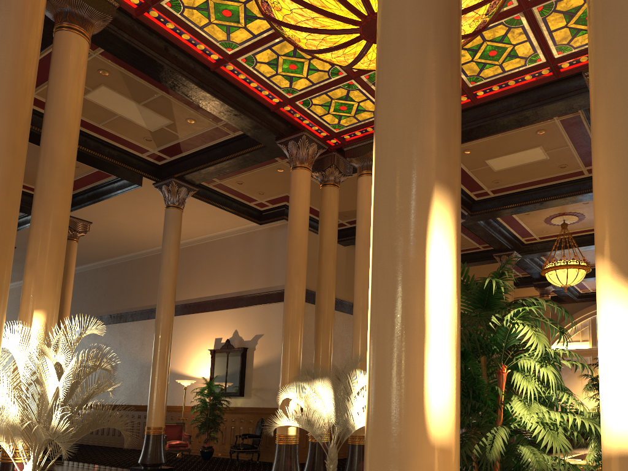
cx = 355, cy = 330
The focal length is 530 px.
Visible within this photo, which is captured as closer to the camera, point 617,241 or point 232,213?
point 617,241

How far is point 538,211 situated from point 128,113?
9.28 m

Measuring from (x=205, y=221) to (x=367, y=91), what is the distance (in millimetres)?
7688

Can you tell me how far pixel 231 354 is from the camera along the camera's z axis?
14368 millimetres

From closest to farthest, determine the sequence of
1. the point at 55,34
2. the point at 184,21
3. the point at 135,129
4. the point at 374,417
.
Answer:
the point at 374,417 → the point at 55,34 → the point at 184,21 → the point at 135,129

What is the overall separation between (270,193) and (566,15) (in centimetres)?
732

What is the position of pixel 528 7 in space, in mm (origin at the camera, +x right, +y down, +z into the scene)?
(2008, -3870, 6380)

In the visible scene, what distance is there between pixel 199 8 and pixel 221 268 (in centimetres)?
911

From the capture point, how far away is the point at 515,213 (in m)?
12.4

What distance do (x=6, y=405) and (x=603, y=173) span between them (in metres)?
5.27

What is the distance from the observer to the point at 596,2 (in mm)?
1706

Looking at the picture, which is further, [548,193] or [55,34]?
[548,193]

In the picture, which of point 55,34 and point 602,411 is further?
point 55,34

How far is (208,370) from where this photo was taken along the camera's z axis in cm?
1490

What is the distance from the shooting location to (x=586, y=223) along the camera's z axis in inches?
544

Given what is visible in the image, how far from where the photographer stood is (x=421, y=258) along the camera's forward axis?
75.1 inches

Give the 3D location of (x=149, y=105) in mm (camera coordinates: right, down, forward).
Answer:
(-3428, -3692, 8737)

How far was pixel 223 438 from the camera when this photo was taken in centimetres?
1415

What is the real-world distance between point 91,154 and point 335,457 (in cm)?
717

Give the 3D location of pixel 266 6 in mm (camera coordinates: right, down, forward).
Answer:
(-1104, -3803, 6258)

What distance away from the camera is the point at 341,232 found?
14638 mm

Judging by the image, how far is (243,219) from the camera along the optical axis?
14.4 meters

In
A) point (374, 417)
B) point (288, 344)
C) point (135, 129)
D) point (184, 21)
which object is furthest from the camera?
point (135, 129)
